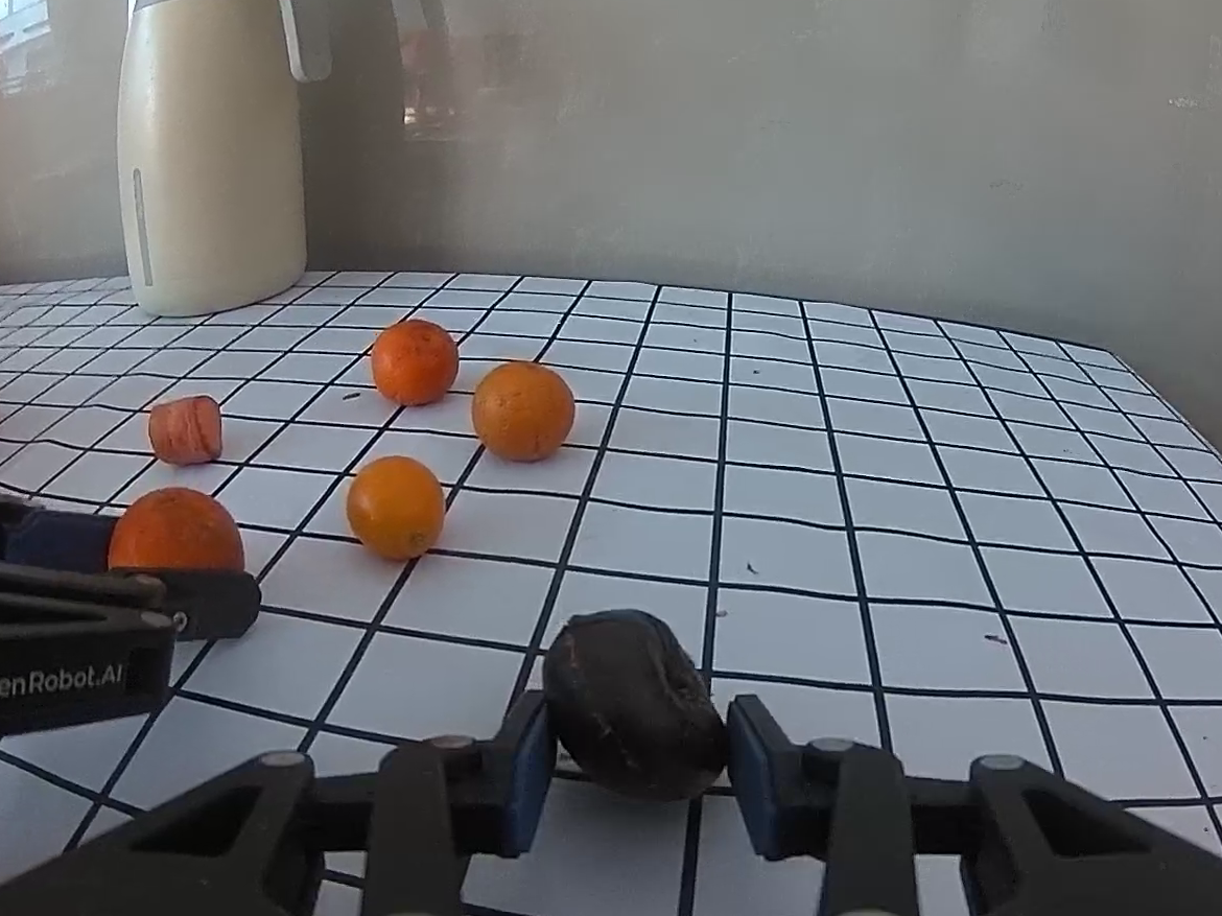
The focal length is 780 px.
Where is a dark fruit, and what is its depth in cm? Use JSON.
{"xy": [629, 701], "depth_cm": 13.0}
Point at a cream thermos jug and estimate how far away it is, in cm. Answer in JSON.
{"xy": [229, 26], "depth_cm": 36.2}
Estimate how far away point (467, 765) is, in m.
0.098
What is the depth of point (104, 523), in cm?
19.0
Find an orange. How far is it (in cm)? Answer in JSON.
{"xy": [397, 502], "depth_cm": 23.1}
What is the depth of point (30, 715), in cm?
10.1
